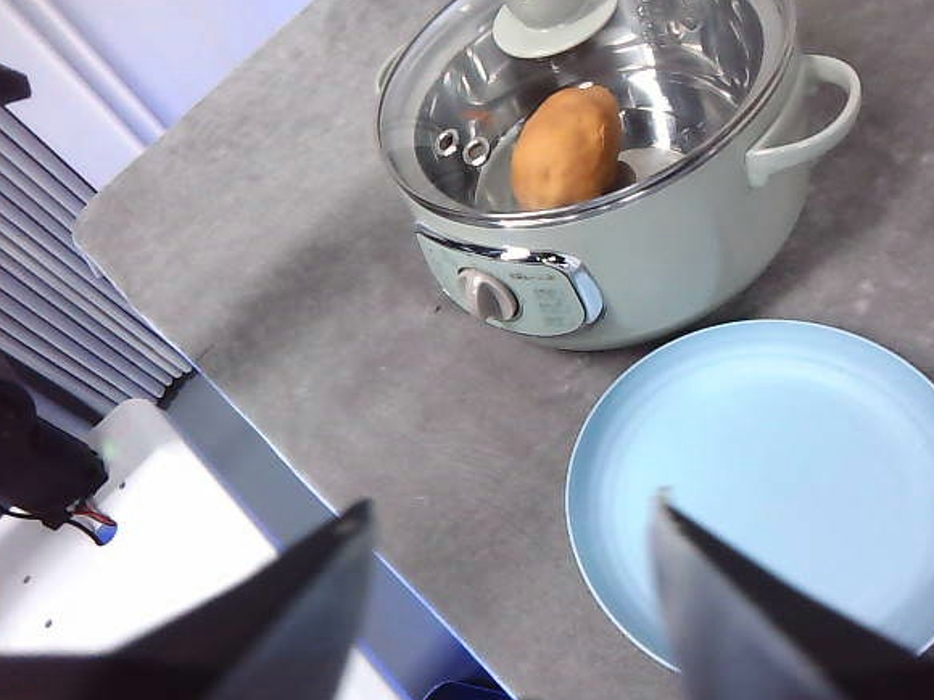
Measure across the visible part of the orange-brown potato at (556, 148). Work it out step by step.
Physical span ~ 6.7 cm
Opposite edges: (512, 148), (620, 148)
Apparent span = 620 - 512 = 108 px
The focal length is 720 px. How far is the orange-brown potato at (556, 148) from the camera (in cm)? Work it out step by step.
Depth = focal length * physical span / apparent span = 720 * 6.7 / 108 = 44.7 cm
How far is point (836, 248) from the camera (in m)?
0.451
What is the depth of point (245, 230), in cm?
66.3
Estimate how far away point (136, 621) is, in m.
0.474
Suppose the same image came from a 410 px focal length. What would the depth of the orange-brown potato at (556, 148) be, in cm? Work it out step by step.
Depth = focal length * physical span / apparent span = 410 * 6.7 / 108 = 25.4 cm
